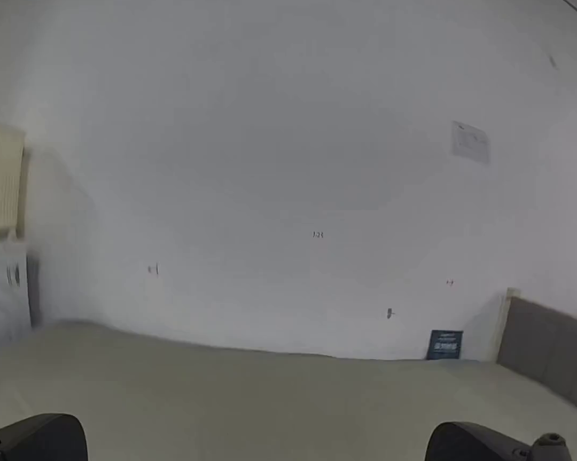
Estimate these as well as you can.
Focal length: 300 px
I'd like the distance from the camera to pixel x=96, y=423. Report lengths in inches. 19in
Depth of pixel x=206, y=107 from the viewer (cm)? 114cm
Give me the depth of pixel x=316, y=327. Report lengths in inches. 46in
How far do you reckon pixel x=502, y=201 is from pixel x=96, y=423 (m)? 1.70m
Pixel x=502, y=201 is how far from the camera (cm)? 121cm
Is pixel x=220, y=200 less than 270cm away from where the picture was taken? Yes
